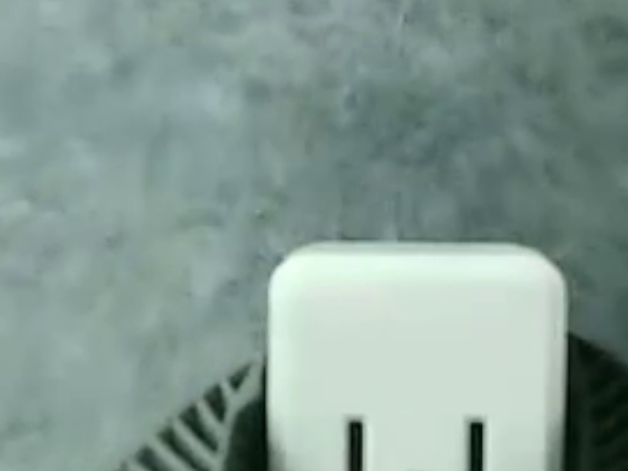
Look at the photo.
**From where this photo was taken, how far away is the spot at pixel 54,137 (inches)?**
6.3 inches

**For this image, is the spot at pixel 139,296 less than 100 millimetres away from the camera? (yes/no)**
no

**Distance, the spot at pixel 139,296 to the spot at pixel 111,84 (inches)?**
1.3 inches

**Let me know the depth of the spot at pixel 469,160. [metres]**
0.156 metres

